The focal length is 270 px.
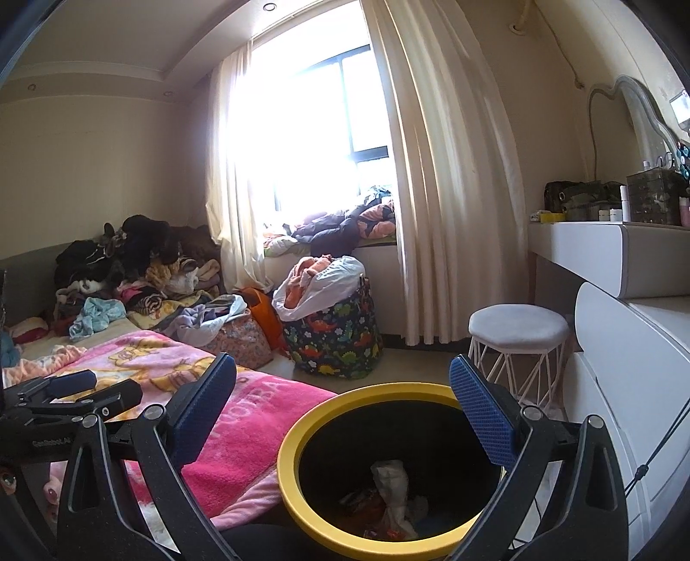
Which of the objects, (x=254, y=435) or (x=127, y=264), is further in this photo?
(x=127, y=264)

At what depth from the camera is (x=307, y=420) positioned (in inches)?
12.07

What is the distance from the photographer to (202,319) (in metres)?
1.35

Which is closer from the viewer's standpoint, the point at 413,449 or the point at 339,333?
the point at 413,449

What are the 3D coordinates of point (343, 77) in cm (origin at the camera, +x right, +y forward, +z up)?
(0.0, 204.0, 204.1)

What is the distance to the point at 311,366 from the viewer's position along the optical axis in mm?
1370

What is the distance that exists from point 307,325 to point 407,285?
53.7 cm

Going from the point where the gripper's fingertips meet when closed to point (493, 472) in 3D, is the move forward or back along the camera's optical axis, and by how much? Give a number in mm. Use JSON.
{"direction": "forward", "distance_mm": 86}

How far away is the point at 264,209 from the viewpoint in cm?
206.3

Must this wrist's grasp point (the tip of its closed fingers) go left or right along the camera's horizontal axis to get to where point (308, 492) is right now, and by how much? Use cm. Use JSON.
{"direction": "left", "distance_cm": 4.1}

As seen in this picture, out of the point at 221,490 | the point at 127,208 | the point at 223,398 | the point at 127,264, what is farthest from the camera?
the point at 127,208

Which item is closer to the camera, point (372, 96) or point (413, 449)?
point (413, 449)

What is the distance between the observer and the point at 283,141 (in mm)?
2533

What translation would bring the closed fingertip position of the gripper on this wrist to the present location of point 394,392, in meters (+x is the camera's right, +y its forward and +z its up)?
(0.074, 0.229, -0.123)

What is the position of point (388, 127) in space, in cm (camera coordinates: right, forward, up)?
(23.4, 118.7, 80.1)

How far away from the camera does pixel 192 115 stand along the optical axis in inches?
85.30

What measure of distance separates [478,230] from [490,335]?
682 mm

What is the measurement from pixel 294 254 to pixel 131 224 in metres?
1.31

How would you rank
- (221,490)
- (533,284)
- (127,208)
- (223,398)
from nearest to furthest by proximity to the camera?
(223,398) → (221,490) → (533,284) → (127,208)

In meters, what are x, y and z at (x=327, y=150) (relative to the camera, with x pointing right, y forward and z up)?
(-0.158, 2.323, 1.276)

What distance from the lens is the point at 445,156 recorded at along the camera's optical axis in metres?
1.15

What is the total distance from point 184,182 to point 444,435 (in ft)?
10.14

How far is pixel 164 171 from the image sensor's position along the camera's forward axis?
2160 millimetres

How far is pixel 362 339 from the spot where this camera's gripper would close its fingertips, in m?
1.23

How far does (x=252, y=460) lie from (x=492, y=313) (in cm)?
83.6

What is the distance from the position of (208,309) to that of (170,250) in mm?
550

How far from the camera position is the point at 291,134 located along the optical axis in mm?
2479
